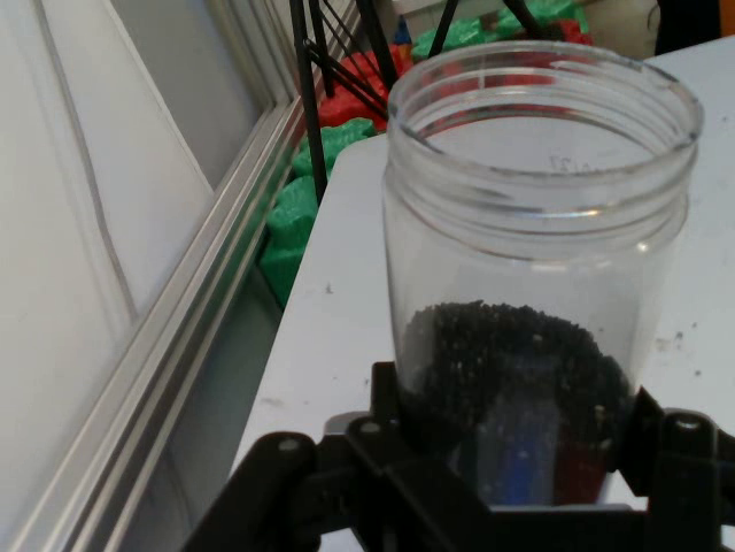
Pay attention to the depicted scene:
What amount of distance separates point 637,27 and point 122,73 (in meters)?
1.74

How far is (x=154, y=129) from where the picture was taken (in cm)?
84.9

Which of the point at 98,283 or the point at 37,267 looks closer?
the point at 37,267

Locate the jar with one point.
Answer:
[539,230]

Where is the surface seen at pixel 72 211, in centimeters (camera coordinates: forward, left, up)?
(69.4, 29.2, 6.4)

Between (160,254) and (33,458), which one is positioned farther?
(160,254)

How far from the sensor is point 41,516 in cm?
52.5

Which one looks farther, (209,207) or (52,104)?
(209,207)

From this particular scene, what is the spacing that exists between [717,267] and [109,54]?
663 millimetres

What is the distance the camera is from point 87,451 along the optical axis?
0.57 m

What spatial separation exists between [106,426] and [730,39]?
710 mm

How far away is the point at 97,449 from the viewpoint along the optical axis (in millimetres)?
565

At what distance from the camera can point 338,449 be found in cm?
14.5

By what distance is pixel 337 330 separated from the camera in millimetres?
558

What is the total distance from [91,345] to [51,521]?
20.6cm

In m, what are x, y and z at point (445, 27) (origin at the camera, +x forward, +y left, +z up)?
(0.927, -0.103, 0.330)

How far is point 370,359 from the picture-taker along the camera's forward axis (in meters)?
0.52

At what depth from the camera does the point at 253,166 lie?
96.4cm
